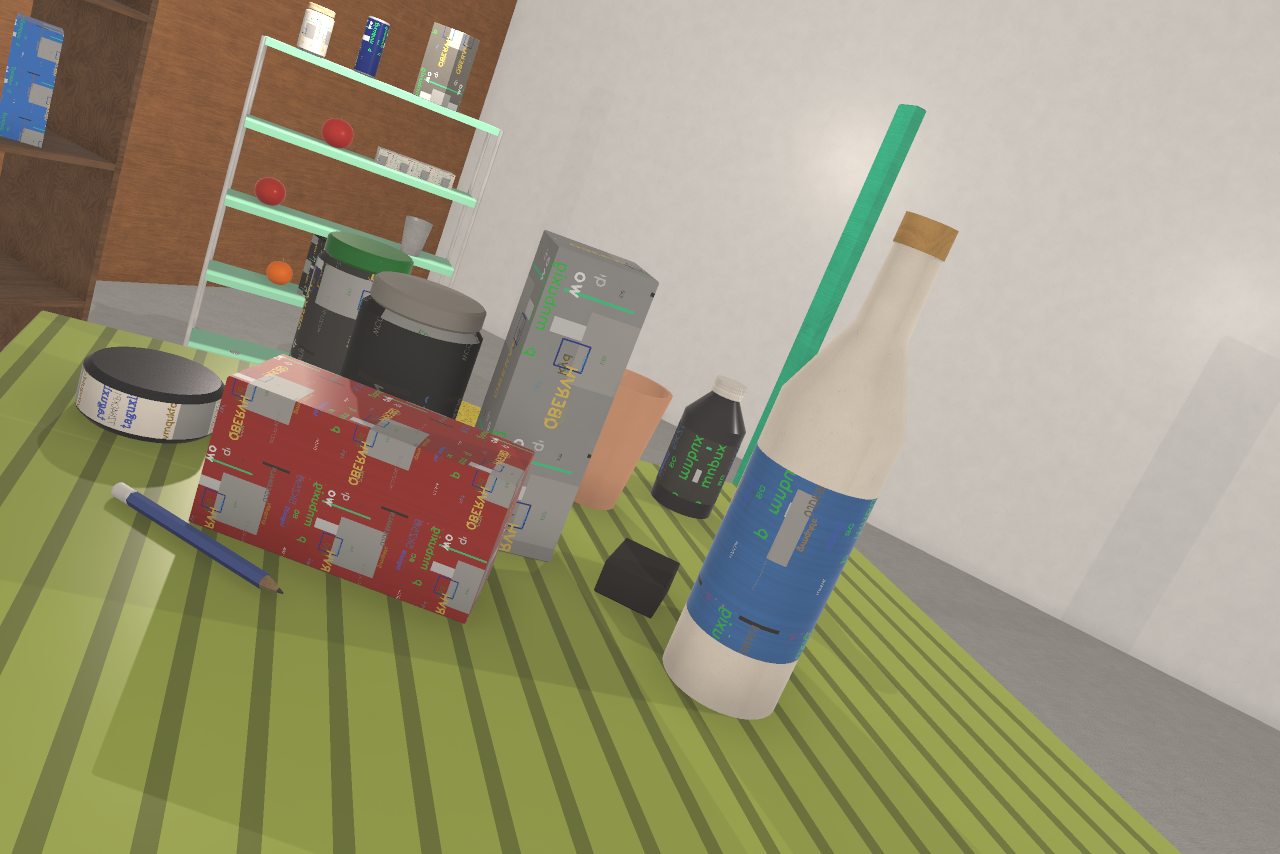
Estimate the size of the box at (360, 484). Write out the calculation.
True span: about 16.7 cm
Endpoints: (213, 429), (502, 537)
Apparent span = sqrt((502 - 213)^2 + (537 - 429)^2) = 309 px
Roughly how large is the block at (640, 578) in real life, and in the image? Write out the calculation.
True span: about 4.6 cm
Endpoints: (605, 561), (667, 591)
Apparent span = sqrt((667 - 605)^2 + (591 - 561)^2) = 69 px
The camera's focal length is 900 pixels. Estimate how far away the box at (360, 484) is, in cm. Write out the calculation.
Depth = focal length * true span / apparent span = 900 * 16.7 / 309 = 48.6 cm
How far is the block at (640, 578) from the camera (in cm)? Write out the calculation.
Depth = focal length * true span / apparent span = 900 * 4.6 / 69 = 60.0 cm
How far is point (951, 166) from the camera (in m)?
3.61
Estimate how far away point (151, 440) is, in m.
0.57
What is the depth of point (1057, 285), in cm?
350.0
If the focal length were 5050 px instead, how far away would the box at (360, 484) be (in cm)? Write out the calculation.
Depth = focal length * true span / apparent span = 5050 * 16.7 / 309 = 272.9 cm
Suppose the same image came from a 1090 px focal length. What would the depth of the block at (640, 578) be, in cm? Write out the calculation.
Depth = focal length * true span / apparent span = 1090 * 4.6 / 69 = 72.7 cm
